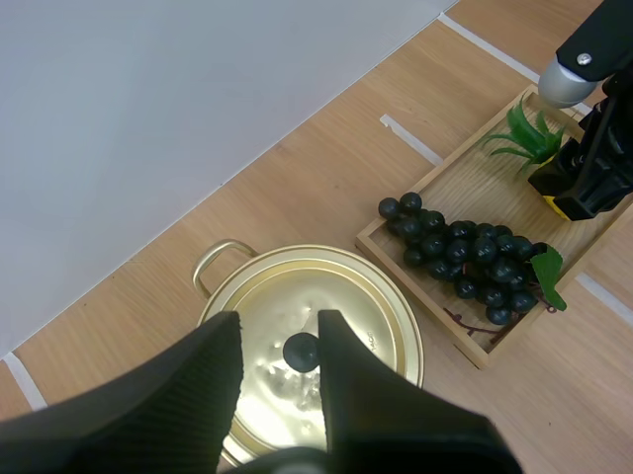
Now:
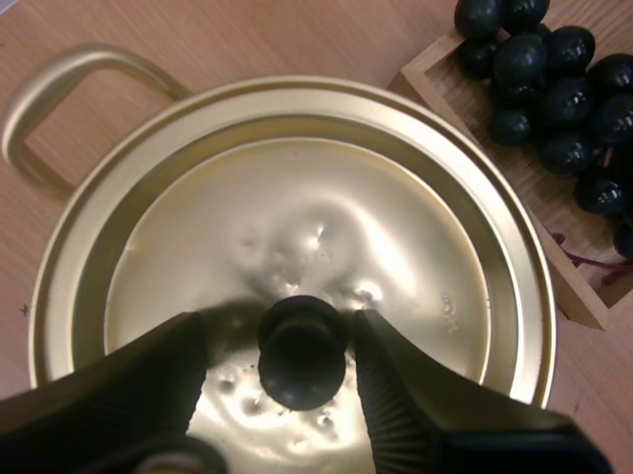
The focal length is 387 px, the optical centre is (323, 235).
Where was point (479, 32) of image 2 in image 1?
[390, 216]
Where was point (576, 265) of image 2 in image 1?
[471, 332]
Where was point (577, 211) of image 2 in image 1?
[467, 301]
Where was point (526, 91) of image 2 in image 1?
[416, 241]
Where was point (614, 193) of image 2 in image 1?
[470, 287]
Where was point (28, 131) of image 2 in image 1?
[202, 271]
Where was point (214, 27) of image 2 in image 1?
[267, 222]
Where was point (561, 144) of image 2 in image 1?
[434, 264]
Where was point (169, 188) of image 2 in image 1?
[248, 292]
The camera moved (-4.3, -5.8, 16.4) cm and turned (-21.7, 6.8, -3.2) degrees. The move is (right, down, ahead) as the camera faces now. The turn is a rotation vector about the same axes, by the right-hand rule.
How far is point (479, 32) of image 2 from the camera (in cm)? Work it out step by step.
Same point in image 1: (390, 216)
Lens distortion: small
With the camera's turn undone = (390, 216) rotated by (21.7, -6.8, 3.2) degrees = (352, 63)
Parallax in x = 352 - 479 = -127 px
Pixels from centre = 352 - 323 = 29 px
Depth = (focal length · move right - pixels from centre · move ahead) / parallax = (387 · (-4.3) - 29 · 16.4) / (-127) = (-1664.1 - 475.6) / (-127) = -2139.7 / (-127) = 16.8 cm
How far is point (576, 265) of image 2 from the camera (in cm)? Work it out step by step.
Same point in image 1: (471, 332)
Lens distortion: small
With the camera's turn undone = (471, 332) rotated by (21.7, -6.8, 3.2) degrees = (416, 189)
Parallax in x = 416 - 576 = -160 px
Pixels from centre = 416 - 323 = 93 px
Depth = (focal length · move right - pixels from centre · move ahead) / parallax = (387 · (-4.3) - 93 · 16.4) / (-160) = (-1664.1 - 1525.2) / (-160) = -3189.3 / (-160) = 19.9 cm
